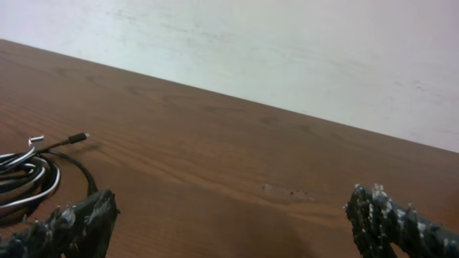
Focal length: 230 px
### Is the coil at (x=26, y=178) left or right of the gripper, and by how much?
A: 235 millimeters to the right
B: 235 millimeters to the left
B

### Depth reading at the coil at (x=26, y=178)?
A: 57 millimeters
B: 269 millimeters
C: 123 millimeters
B

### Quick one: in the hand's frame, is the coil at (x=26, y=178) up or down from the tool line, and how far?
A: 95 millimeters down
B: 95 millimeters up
A

